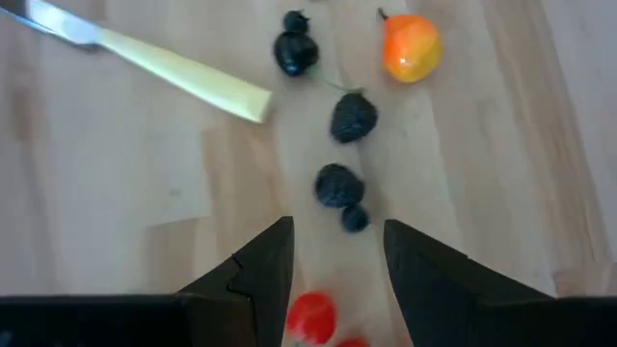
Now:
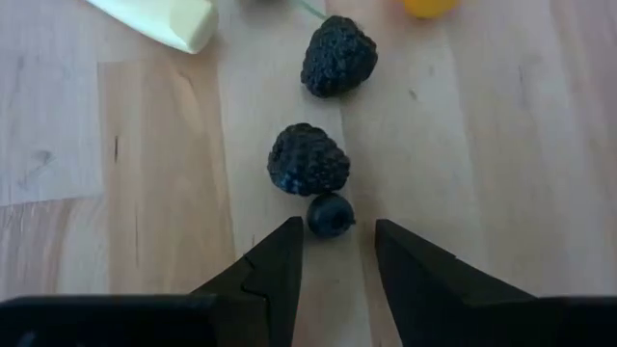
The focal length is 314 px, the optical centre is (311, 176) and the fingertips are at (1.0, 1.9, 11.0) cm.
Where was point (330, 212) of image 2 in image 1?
[355, 217]
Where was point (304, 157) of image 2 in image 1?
[336, 186]
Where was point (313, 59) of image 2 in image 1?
[338, 121]
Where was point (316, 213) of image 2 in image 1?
[346, 218]
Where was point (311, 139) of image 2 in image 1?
[340, 174]
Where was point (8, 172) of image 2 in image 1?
[155, 204]
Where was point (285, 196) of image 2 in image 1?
[325, 208]
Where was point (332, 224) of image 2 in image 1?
[356, 224]
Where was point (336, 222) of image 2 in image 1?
[359, 223]
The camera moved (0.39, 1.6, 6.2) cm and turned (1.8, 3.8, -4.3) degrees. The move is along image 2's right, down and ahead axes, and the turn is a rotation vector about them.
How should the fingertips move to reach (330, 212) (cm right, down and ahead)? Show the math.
Same point in image 1: (355, 217)
Lens distortion: small, but there's too little parallax to triangulate reliably
Estimated depth ≈ 10.2 cm
Right of the camera = (x - centre x) * depth / focal length = (330 - 311) * 10.2 / 314 = 0.6 cm
Down from the camera = (y - centre y) * depth / focal length = (212 - 176) * 10.2 / 314 = 1.2 cm
From the fingertips = (right, down, depth) - fingertips = (0.6, 1.2, 10.2) - (1.0, 1.9, 11.0) = (-0.4, -0.7, -0.8) cm
Would the fingertips close on that exact spot? yes
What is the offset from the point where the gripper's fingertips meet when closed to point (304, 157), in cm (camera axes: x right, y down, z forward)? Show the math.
Same point in image 1: (336, 186)
Lens distortion: small
Corrected for the turn = (336, 186) rotated by (-1.8, -3.8, 4.3) degrees = (314, 197)
Parallax in y = 197 - 157 = 40 px
Pixels from centre = 197 - 176 = 21 px
Depth = (focal length * move down - pixels from centre * move ahead) / parallax = (314 * 1.6 - 21 * 6.2) / 40 = (502.4 - 130.2) / 40 = 372.2 / 40 = 9.3 cm
Right of the camera = (x - centre x) * depth / focal length = (304 - 311) * 9.3 / 314 = -0.2 cm
Down from the camera = (y - centre y) * depth / focal length = (157 - 176) * 9.3 / 314 = -0.6 cm
From the fingertips = (right, down, depth) - fingertips = (-0.2, -0.6, 9.3) - (1.0, 1.9, 11.0) = (-1.2, -2.5, -1.7) cm
Would the fingertips close on that exact spot? no
